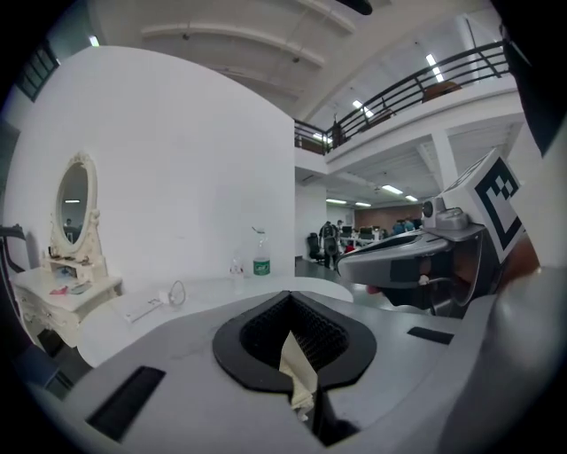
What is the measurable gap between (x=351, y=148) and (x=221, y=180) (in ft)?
8.17

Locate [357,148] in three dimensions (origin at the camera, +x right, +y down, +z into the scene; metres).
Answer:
(1.324, -1.473, 2.160)

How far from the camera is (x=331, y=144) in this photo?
121.79 inches

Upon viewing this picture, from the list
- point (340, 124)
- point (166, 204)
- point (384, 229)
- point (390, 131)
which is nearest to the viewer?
point (166, 204)

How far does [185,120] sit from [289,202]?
97.2 centimetres

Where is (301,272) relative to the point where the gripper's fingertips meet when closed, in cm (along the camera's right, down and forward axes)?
(29.7, 96.0, 268.8)

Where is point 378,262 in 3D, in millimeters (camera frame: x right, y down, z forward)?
(79, 32, 101)

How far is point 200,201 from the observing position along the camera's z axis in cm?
75.1

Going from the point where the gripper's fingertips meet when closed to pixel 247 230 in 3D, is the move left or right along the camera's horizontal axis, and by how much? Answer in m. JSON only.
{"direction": "left", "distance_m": 0.281}

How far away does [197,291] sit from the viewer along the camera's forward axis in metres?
0.58

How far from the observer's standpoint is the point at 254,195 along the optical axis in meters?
0.90

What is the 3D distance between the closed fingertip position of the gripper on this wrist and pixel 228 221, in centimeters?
83.1

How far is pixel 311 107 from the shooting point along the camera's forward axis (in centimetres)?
321.0

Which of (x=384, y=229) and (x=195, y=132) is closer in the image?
(x=195, y=132)

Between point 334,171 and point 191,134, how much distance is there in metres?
2.87

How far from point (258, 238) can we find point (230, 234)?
0.857 ft

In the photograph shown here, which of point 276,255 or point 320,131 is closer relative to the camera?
point 276,255

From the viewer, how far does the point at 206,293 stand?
582 mm

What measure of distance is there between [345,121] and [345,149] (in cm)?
106.9

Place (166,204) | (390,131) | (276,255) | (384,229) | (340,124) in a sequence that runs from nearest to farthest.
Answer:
(166,204) → (276,255) → (390,131) → (340,124) → (384,229)

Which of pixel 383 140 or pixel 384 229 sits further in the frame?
pixel 384 229

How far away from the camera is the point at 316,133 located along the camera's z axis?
302.0cm

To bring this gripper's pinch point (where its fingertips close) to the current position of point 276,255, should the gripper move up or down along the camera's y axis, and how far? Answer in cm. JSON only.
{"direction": "down", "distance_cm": 17.0}

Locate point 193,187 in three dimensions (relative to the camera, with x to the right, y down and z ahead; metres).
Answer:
(-0.593, -0.243, 0.725)

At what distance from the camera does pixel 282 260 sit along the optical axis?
100.5 cm

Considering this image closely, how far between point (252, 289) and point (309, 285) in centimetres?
30.4

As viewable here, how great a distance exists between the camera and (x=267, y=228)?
949mm
